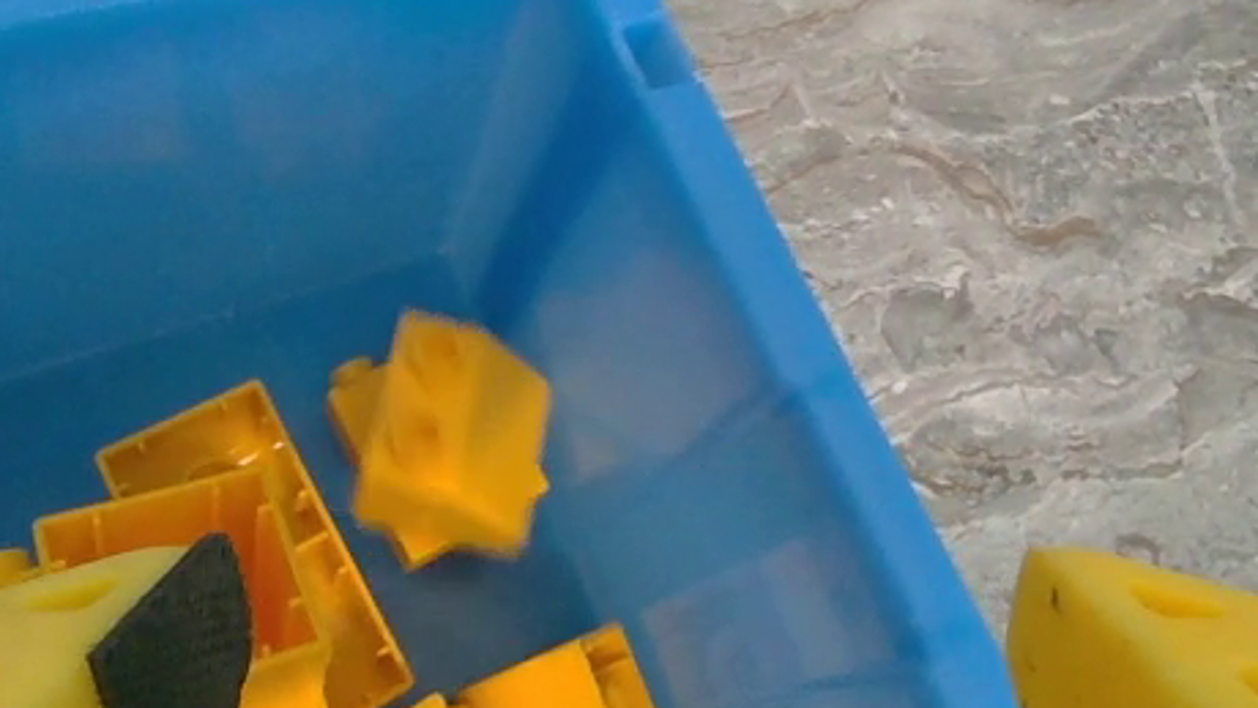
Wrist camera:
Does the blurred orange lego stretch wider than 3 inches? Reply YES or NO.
NO.
